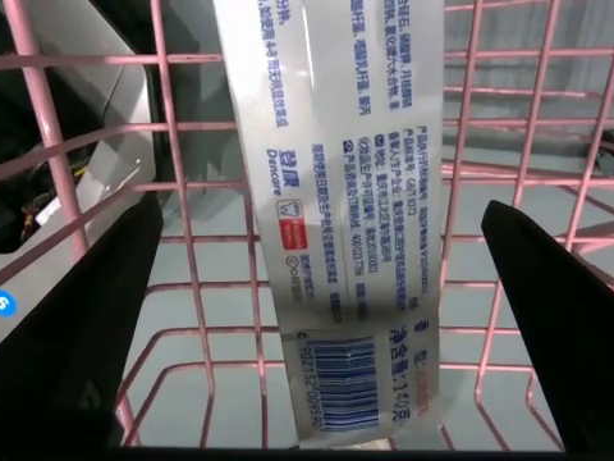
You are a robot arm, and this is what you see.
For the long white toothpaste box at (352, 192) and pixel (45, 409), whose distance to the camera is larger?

the long white toothpaste box at (352, 192)

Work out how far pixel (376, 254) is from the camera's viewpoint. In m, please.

about 0.094 m

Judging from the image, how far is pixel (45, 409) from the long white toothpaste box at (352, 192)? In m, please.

about 0.066 m

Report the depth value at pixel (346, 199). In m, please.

about 0.088 m

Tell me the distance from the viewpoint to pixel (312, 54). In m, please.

about 0.078 m

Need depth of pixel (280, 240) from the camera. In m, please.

about 0.092 m

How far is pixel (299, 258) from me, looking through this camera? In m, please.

about 0.093 m

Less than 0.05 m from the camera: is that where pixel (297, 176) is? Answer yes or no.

no

